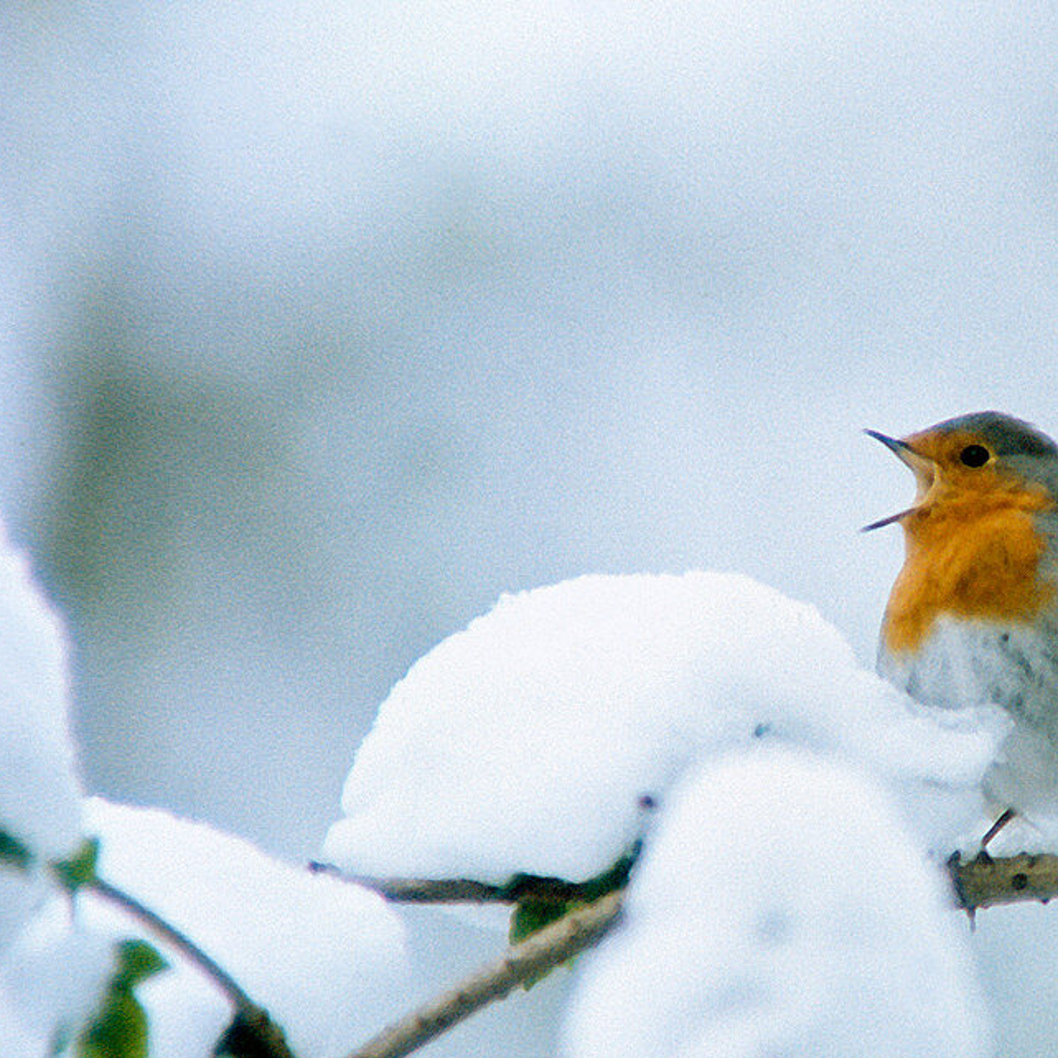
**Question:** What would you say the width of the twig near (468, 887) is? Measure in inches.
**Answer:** 0.2 in.

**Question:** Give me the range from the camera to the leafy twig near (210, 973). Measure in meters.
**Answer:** 0.499 m.

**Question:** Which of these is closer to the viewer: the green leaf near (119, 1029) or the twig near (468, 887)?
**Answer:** The green leaf.

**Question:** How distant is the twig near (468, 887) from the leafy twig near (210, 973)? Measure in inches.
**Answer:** 3.7 in.

